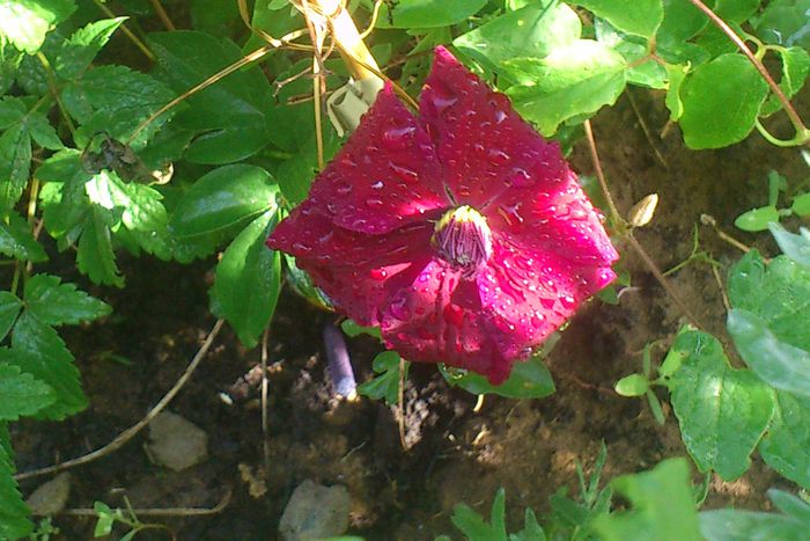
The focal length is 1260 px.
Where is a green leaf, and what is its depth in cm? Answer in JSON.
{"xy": [716, 406], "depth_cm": 35.3}
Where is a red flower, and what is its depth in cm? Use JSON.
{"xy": [451, 228], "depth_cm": 31.8}
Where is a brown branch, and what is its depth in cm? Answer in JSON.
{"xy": [134, 426], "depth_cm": 48.9}
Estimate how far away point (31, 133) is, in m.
0.388
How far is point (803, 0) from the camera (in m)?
0.383
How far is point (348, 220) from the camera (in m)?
0.316
